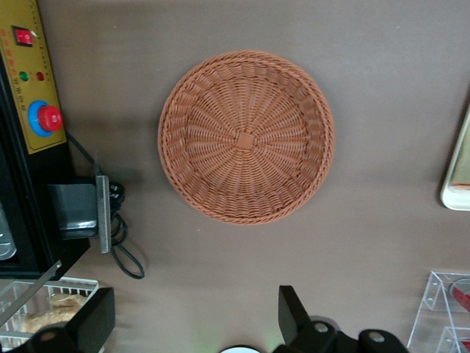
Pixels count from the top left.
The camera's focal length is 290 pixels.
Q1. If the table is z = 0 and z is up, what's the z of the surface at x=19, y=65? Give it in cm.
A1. 9.0 cm

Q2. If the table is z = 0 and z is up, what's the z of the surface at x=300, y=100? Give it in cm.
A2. 2.8 cm

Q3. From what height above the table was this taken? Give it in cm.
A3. 52.3 cm

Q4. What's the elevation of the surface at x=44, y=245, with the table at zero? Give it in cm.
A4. 12.9 cm

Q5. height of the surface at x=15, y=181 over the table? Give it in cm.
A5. 14.2 cm

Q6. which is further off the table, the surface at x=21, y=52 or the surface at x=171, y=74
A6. The surface at x=21, y=52

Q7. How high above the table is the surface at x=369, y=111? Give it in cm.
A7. 0.0 cm

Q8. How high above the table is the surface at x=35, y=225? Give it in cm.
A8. 13.2 cm

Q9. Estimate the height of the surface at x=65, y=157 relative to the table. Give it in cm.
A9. 2.2 cm

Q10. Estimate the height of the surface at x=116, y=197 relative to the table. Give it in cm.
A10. 3.0 cm

